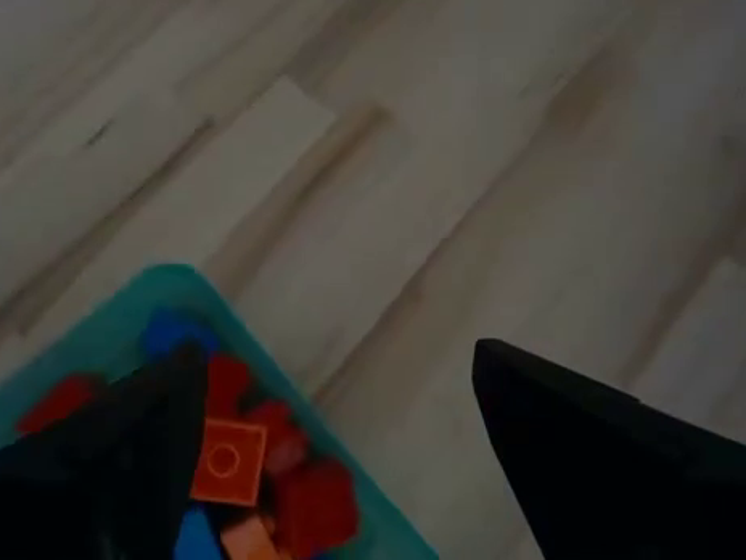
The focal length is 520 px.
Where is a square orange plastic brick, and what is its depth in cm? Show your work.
Position in the image: (227, 473)
Edge pixels: (223, 502), (235, 422)
Size in pixels = √((235 - 223)² + (502 - 422)²) = 81 px
Physical size ≈ 3.2 cm
Depth = focal length · physical size / size in pixels = 520 · 3.2 / 81 = 20.5 cm
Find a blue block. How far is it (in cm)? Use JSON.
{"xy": [195, 530], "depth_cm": 23.0}
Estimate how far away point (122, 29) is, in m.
0.298
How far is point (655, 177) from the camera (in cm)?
32.5
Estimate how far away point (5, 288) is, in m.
0.270
